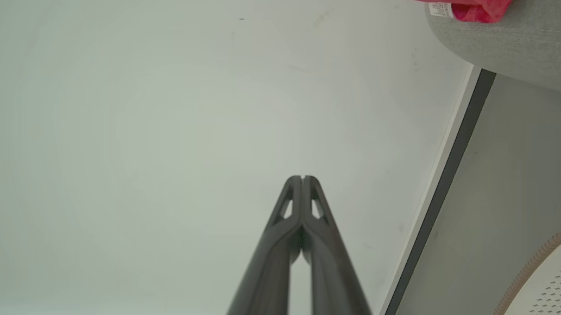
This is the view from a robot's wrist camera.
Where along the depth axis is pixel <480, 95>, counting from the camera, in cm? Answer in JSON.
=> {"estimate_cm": 59.6}
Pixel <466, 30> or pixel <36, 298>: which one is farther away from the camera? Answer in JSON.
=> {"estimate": "pixel <36, 298>"}
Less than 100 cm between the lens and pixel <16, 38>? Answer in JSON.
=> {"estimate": true}
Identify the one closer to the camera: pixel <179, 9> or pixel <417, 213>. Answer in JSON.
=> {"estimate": "pixel <179, 9>"}
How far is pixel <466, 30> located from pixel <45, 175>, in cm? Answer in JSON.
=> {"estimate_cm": 94.9}
